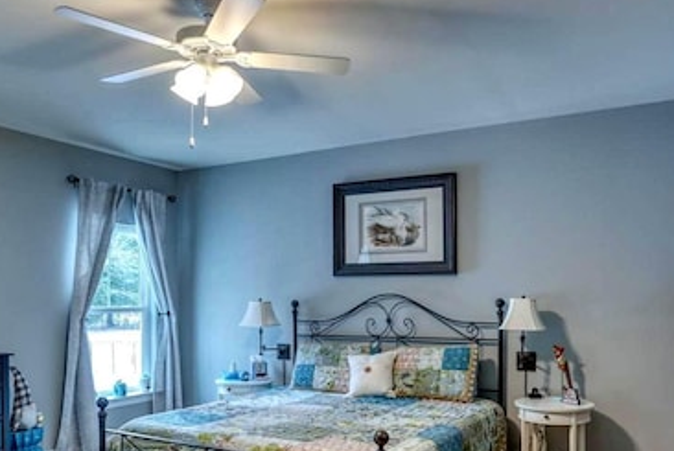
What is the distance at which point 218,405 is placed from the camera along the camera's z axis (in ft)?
13.5

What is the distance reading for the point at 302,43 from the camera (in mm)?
3321

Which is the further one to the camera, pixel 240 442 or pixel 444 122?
pixel 444 122

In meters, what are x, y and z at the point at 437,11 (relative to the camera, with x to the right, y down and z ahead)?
(0.48, -1.00, 2.97)

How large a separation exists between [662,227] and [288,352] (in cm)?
326

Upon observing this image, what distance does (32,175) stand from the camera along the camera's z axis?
504cm

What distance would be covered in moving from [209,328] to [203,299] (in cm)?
31

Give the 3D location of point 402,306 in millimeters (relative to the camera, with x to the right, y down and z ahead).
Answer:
(561, 704, 5083)

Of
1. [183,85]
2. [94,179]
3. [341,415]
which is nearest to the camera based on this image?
[183,85]

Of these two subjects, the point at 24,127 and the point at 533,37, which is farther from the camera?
the point at 24,127

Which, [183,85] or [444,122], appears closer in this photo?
[183,85]

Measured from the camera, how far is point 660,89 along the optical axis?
4.04 meters

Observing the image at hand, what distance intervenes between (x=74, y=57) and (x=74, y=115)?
3.78 ft

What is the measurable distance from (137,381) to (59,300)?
119 cm

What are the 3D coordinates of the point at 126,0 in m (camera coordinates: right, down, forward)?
(-0.96, -1.01, 2.88)

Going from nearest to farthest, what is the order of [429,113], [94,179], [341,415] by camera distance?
[341,415], [429,113], [94,179]

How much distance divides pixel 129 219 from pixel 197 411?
2.54m

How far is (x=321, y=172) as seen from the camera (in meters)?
5.62

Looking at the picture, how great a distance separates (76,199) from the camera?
533 cm

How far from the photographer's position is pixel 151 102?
14.1ft

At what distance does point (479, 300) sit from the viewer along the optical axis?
4.75 meters

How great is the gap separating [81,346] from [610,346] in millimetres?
4304

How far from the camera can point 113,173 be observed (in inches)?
226
